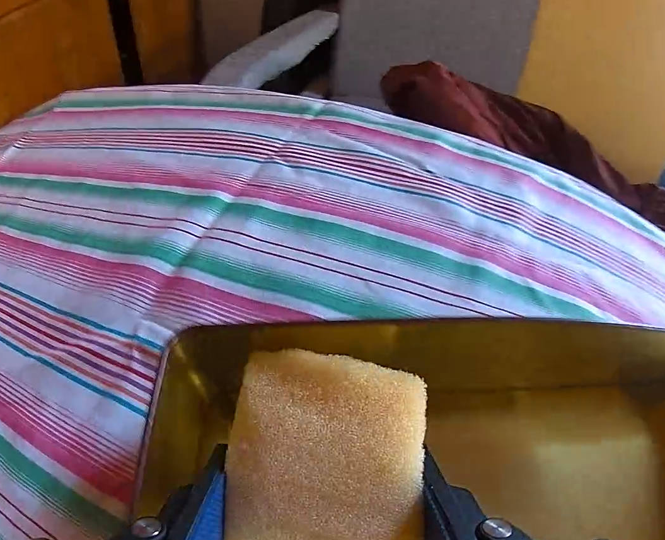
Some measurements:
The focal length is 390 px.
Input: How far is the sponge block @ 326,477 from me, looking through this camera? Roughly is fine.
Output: ~86 millimeters
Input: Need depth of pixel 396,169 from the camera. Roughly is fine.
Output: ~251 millimeters
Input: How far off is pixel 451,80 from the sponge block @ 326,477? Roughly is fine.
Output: ~370 millimeters
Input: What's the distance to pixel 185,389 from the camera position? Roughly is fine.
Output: ~114 millimeters
